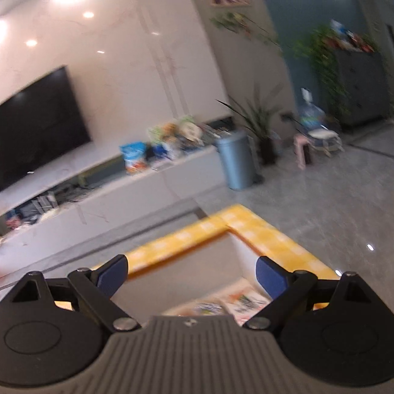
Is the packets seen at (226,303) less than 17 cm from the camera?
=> Nope.
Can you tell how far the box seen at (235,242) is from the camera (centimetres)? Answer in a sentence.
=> The camera sees the box seen at (235,242) at a depth of 33.7 cm.
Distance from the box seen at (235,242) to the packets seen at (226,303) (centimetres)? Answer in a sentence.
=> The real-world distance between the packets seen at (226,303) and the box seen at (235,242) is approximately 9.2 cm.
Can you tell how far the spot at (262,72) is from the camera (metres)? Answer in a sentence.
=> The distance from the camera to the spot at (262,72) is 1.812 m.
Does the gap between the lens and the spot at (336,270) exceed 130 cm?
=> Nope.
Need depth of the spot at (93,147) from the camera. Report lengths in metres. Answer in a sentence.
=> In this image, the depth of the spot at (93,147) is roughly 1.645 m.
